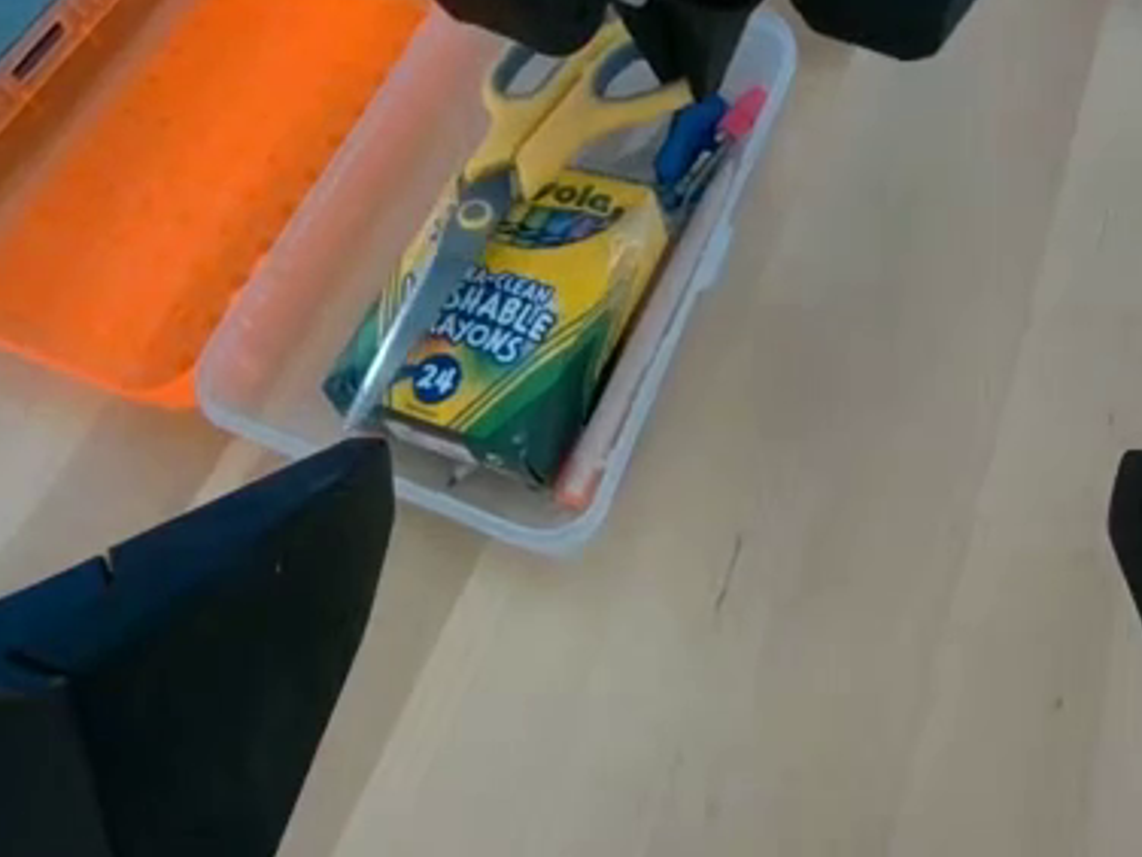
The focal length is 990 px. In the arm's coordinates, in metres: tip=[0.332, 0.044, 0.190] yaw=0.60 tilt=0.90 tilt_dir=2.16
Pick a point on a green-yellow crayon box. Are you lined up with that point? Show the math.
Green-yellow crayon box: at (490, 396)
Going straight down, the gripper lands at: (693, 764)
Offset right in the image ≈ -0.061 m
Offset up in the image ≈ 0.096 m
Image right, in the arm's axes = (cos(yaw), sin(yaw)) = (cos(0.60), sin(0.60)) = (0.825, 0.565)
Image up, in the arm's axes = (-sin(yaw), cos(yaw)) = (-0.565, 0.825)
Move = offset right × image right + offset up × image up = -0.061 × (0.825, 0.565) + 0.096 × (-0.565, 0.825) = (-0.105, 0.045) m
Goal = tip + move = (0.332, 0.044) + (-0.105, 0.045) = (0.227, 0.089) m
Length of the move = √((-0.105)² + 0.045²) = 0.114 m
Lined up (within 0.02 m)? 0.114 ≥ 0.02, so no
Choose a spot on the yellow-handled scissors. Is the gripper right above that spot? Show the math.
Yellow-handled scissors: at (551, 117)
Going straight down, the gripper lands at: (693, 764)
Offset right in the image ≈ -0.047 m
Offset up in the image ≈ 0.188 m
Image right, in the arm's axes = (cos(yaw), sin(yaw)) = (cos(0.60), sin(0.60)) = (0.825, 0.565)
Image up, in the arm's axes = (-sin(yaw), cos(yaw)) = (-0.565, 0.825)
Move = offset right × image right + offset up × image up = -0.047 × (0.825, 0.565) + 0.188 × (-0.565, 0.825) = (-0.145, 0.129) m
Goal = tip + move = (0.332, 0.044) + (-0.145, 0.129) = (0.187, 0.173) m
Length of the move = √((-0.145)² + 0.129²) = 0.194 m
Lined up (within 0.02 m)? 0.194 ≥ 0.02, so no
